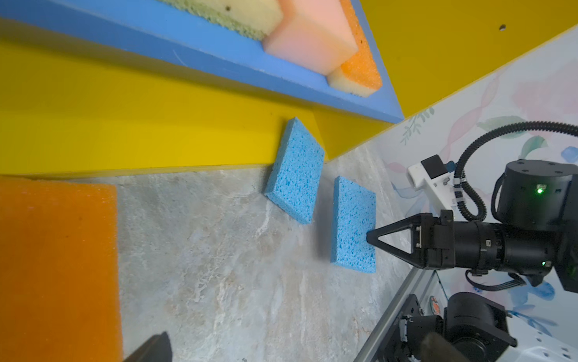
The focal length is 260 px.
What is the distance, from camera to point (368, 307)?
403 mm

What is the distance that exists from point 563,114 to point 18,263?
0.799 meters

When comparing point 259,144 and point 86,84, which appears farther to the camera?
point 259,144

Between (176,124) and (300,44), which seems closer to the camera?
(300,44)

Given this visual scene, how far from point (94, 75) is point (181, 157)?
0.085m

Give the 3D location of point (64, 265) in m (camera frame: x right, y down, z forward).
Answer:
(-0.135, 0.048, 0.157)

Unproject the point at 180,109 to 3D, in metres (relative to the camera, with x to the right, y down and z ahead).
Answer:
(-0.107, -0.065, 0.267)

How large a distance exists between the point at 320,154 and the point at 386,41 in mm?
174

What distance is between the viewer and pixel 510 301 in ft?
2.032

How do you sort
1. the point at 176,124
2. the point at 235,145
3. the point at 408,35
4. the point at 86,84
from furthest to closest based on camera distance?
1. the point at 408,35
2. the point at 235,145
3. the point at 176,124
4. the point at 86,84

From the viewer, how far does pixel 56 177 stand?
0.183m

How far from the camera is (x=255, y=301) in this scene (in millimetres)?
261

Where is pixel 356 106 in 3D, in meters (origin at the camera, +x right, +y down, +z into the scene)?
(0.067, -0.068, 0.261)

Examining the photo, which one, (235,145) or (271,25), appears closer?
(271,25)

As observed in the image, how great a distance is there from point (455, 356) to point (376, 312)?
38.2 cm

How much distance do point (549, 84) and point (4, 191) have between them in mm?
797

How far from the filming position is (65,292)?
153 mm

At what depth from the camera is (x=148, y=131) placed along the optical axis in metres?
0.235

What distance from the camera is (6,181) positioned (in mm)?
154

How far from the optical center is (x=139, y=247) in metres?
0.206

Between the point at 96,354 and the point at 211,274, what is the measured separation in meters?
0.098

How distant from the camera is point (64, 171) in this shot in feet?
0.599

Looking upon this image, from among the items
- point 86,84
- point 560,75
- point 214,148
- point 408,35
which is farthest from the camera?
point 560,75
